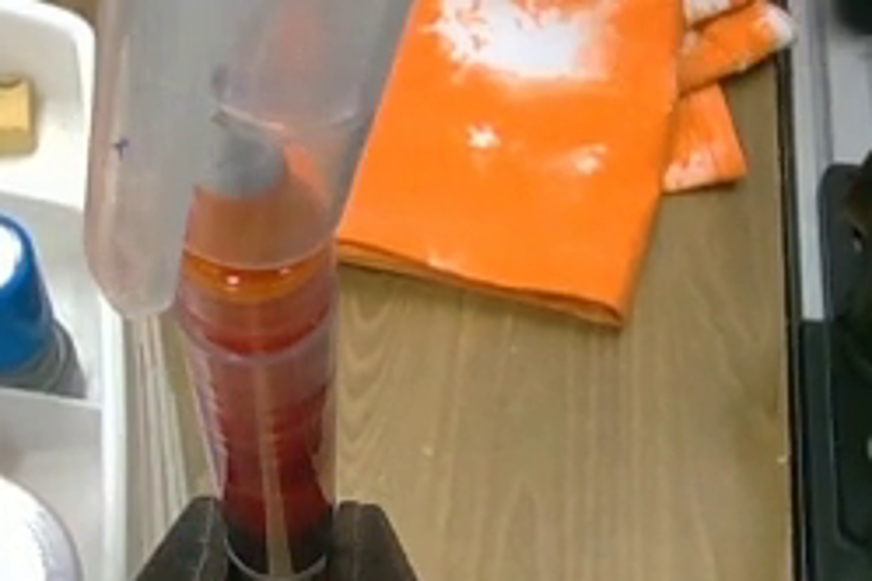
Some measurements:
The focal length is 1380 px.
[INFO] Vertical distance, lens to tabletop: 53 cm
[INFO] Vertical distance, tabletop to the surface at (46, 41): 23 cm
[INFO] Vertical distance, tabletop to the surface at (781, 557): 0 cm
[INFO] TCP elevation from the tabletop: 39 cm
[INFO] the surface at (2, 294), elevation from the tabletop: 27 cm
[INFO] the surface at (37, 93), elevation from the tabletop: 21 cm
